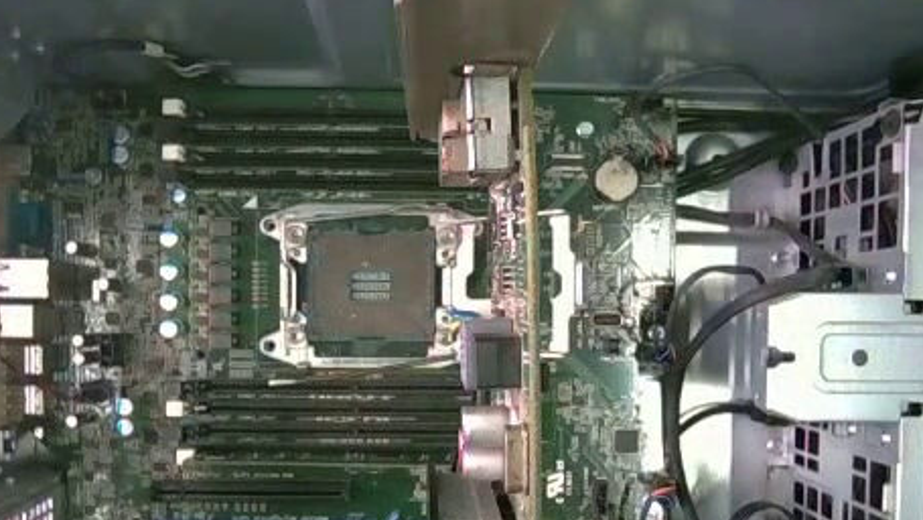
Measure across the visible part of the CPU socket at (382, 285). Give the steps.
Real span ≈ 8.6 cm
Edges: (278, 285), (465, 285)
Span in the image = 465 - 278 = 187 px
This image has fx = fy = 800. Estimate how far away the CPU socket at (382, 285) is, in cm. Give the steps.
Depth = focal length × real span / span in the image = 800 × 8.6 / 187 = 36.8 cm
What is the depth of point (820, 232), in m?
0.36
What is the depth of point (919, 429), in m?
0.30
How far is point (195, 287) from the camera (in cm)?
36.9
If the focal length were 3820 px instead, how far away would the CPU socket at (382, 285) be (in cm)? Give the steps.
Depth = focal length × real span / span in the image = 3820 × 8.6 / 187 = 175.7 cm
